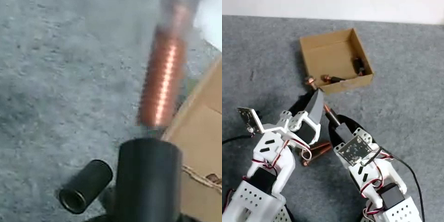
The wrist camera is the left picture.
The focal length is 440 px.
**Question:** How much length does the spare black sleeve at [85, 187] have?
(A) 1.5 inches
(B) 2.5 inches
(C) 0.5 inches
(D) 0.9 inches
**Answer:** (A)

**Question:** I need to know which of the short black cylindrical sleeve at [148, 202] and the spare black sleeve at [85, 187] is farther from the camera.
(A) the short black cylindrical sleeve
(B) the spare black sleeve
**Answer:** (B)

**Question:** Looking at the picture, what's the actual width of the spare black sleeve at [85, 187]?
(A) 2.0 inches
(B) 3.4 inches
(C) 1.2 inches
(D) 0.7 inches
**Answer:** (D)

